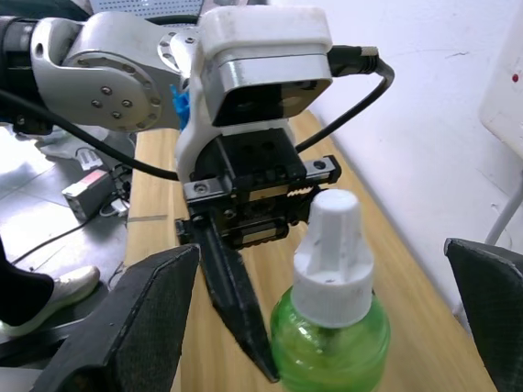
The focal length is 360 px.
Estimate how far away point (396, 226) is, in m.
0.46
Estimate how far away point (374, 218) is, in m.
0.45
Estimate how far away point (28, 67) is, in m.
0.20
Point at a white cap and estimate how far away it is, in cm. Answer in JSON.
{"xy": [333, 260], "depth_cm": 11.0}
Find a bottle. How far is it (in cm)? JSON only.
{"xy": [331, 333], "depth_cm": 12.3}
